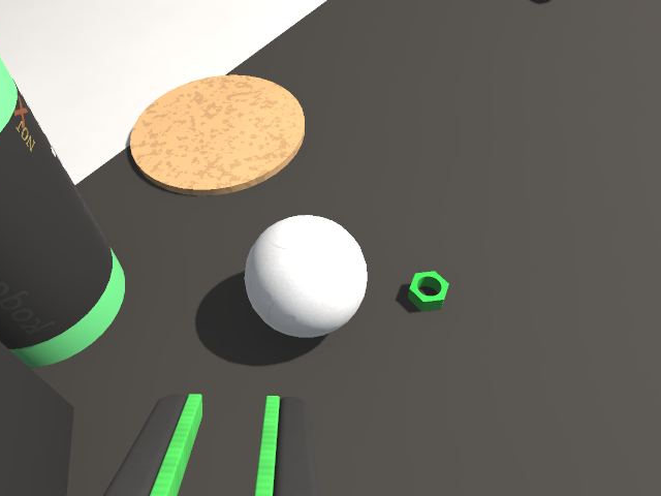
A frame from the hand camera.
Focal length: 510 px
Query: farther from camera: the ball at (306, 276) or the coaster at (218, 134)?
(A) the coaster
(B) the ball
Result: (A)
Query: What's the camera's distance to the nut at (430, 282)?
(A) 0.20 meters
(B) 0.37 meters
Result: (A)
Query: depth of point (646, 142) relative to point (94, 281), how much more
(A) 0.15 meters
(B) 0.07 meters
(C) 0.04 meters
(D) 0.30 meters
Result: (B)
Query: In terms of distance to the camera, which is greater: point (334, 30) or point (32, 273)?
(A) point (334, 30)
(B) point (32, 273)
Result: (A)
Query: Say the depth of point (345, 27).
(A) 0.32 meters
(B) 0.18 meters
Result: (A)
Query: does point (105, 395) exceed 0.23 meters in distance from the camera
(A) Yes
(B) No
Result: (B)
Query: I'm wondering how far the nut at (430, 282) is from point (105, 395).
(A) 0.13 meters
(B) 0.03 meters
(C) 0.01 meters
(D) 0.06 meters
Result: (A)
